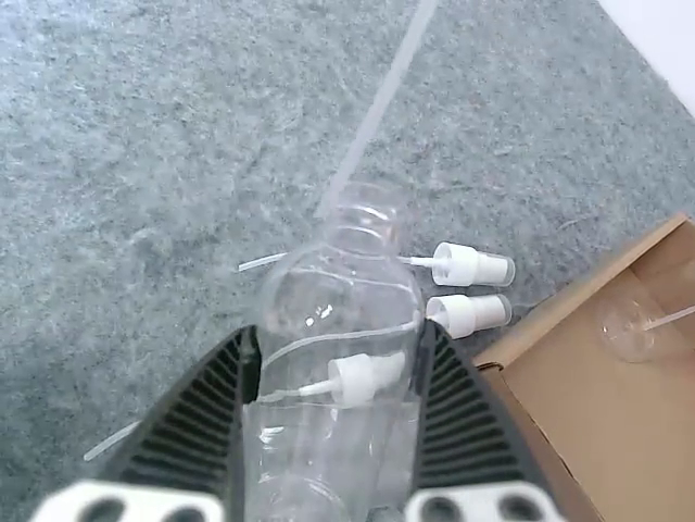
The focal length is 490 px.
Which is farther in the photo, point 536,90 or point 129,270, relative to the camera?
point 536,90

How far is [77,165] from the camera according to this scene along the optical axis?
242mm

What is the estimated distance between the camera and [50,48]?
10.30 inches

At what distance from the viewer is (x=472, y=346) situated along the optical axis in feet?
0.883

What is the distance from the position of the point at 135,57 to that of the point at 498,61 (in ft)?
0.762

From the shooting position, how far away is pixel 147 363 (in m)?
0.218

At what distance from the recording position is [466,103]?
31.9 centimetres

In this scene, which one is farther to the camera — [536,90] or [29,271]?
[536,90]

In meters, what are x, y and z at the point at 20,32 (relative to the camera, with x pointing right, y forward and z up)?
(-0.181, 0.261, 0.124)

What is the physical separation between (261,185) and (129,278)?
0.080m

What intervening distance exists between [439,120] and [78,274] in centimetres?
22.0

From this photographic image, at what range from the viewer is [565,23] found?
37.6 cm

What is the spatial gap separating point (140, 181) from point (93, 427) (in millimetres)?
117

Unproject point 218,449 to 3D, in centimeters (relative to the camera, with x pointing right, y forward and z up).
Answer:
(-2.6, 9.2, -3.5)

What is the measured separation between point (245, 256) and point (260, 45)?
5.35 inches

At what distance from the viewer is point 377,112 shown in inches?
11.78

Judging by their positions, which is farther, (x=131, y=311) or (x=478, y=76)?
(x=478, y=76)

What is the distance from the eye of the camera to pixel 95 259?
0.229 metres

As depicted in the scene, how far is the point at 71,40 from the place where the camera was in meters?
0.266

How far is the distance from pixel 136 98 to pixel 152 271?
0.098 metres

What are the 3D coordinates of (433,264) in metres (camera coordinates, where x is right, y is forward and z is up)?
(0.042, 0.265, -0.002)
